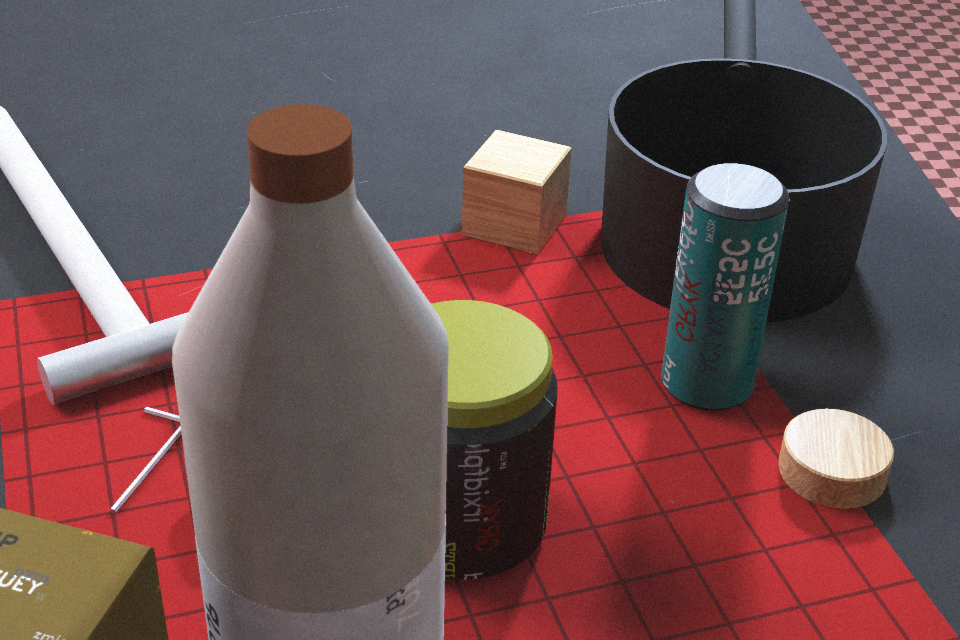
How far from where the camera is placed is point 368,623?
47.0cm

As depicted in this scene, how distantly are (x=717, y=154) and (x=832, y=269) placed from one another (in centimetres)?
15.3

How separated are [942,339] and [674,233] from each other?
0.580ft

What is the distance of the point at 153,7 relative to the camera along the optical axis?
47.07 inches

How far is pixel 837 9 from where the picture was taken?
3.135 m

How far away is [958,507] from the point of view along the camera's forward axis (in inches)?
28.84

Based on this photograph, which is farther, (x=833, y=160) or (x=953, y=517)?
(x=833, y=160)

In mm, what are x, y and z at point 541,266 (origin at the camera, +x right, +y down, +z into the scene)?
(39, -34, 899)

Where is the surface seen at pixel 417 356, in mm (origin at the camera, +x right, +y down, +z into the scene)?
(-19, 11, 430)

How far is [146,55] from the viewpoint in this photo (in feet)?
3.684

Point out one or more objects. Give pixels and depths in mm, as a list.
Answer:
- cylinder (835, 458): 728 mm
- block (515, 191): 887 mm

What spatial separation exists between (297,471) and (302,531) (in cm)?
2.5

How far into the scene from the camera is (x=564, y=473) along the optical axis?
0.745 metres

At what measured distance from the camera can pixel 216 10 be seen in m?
1.194

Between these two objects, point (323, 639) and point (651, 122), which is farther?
point (651, 122)

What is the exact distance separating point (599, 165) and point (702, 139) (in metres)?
0.080

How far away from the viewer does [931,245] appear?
93.2cm

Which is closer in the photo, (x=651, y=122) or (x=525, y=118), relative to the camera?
(x=651, y=122)
